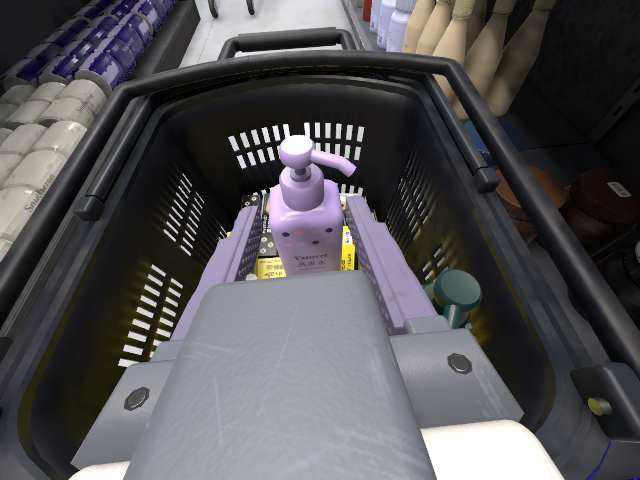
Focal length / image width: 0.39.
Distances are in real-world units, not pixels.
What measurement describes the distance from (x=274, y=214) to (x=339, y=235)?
58 millimetres

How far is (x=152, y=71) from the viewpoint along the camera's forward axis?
104.7 cm

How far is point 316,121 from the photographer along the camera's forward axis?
1.475 feet

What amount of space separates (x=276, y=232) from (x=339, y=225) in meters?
0.051

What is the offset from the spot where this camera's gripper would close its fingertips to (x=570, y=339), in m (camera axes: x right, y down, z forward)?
(0.173, 0.081, 0.007)

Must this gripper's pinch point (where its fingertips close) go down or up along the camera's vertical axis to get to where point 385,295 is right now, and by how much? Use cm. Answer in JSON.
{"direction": "down", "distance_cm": 3.5}

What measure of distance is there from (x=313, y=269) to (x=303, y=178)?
0.109m

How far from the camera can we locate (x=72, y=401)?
20.6cm

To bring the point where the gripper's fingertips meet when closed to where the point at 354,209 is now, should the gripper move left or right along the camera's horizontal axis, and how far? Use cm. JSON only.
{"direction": "right", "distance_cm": 2.9}

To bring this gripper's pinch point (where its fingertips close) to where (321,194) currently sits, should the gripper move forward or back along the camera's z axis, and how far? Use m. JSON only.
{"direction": "forward", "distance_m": 0.039}

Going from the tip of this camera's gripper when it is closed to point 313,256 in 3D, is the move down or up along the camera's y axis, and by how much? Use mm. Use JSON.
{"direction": "down", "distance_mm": 32}

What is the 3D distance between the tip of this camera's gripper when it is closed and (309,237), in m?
0.060

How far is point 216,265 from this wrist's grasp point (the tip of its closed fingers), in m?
0.071

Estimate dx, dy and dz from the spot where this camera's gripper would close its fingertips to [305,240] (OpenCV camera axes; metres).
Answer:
(-0.002, 0.017, 0.061)

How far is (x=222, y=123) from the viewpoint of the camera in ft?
1.382

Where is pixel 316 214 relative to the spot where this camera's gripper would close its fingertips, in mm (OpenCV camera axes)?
(7, -3, 42)

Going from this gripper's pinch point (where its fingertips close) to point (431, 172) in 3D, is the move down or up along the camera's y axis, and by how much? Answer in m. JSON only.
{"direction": "up", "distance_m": 0.066}

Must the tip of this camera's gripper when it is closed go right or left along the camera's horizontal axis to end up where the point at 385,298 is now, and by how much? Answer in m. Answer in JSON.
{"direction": "right", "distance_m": 0.032}

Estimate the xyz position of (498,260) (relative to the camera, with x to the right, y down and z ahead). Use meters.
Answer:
(0.145, 0.017, 0.219)

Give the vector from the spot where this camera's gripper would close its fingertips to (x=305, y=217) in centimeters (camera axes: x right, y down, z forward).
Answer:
(-0.1, -0.1, 4.2)
